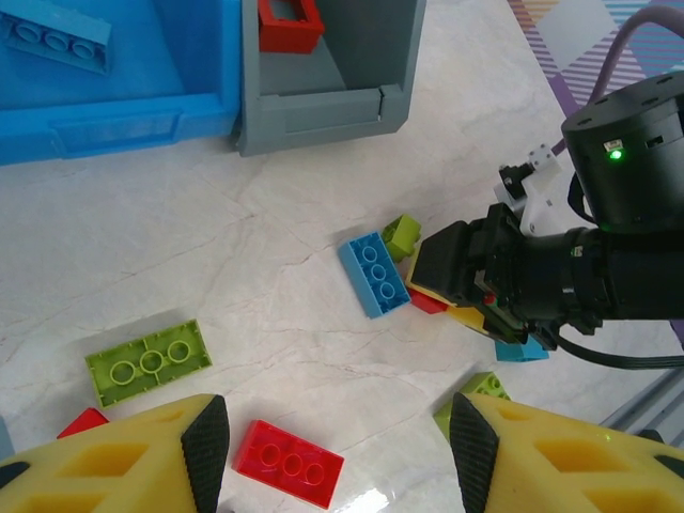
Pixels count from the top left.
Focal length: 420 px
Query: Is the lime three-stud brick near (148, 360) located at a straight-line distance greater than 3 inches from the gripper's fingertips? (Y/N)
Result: Y
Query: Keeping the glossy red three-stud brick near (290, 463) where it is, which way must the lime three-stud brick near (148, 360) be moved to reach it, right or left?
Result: right
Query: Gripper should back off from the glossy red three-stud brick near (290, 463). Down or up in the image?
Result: up
